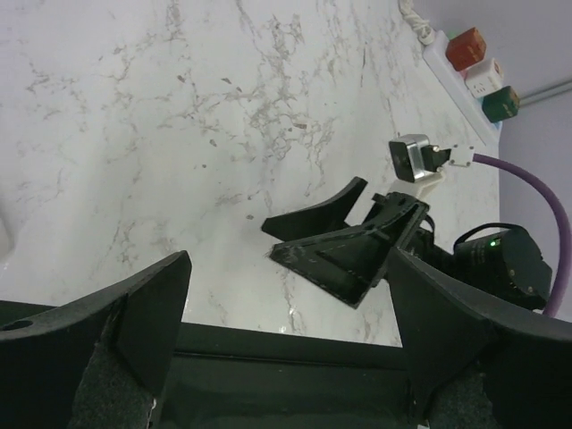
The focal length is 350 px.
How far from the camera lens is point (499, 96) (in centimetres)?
80.3

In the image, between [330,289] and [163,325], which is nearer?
[163,325]

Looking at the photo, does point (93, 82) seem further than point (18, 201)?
Yes

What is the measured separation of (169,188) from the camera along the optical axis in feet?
1.31

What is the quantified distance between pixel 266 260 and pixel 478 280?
0.26 m

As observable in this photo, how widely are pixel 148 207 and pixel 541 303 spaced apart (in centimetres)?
38.2

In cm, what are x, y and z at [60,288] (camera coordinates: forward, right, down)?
(32.8, -21.9, 6.8)

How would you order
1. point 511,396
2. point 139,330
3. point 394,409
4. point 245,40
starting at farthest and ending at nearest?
point 394,409 > point 245,40 > point 139,330 > point 511,396

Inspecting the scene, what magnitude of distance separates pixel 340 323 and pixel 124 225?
12.95 inches

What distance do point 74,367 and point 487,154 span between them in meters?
0.99

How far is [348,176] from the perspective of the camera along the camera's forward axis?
0.57 metres

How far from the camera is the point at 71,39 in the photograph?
361 mm

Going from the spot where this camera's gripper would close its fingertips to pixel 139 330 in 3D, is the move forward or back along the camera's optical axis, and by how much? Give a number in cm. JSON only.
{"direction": "back", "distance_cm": 4.8}

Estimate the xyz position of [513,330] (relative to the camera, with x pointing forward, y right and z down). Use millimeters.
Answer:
(68, 44, 22)

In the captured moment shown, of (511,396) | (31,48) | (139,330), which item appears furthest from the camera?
(31,48)

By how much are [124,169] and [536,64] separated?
97.0cm

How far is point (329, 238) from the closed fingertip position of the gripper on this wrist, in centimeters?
12.9

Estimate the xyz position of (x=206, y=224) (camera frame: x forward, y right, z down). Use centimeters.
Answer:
(42.1, -10.1, 1.1)

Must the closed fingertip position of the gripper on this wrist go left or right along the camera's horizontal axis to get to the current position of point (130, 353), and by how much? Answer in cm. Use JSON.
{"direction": "left", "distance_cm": 4.2}

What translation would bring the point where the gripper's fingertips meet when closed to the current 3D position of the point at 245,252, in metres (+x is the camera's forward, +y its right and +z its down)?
(0.298, -0.056, 0.028)

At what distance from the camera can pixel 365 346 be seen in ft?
1.80

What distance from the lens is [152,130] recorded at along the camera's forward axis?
39.8 cm

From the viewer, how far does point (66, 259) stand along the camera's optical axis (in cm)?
33.5

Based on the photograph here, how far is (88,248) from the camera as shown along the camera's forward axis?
346 mm

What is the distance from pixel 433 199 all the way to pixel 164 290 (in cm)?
67.9

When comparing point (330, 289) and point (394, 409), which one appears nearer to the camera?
point (330, 289)

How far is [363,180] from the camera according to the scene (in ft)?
1.22
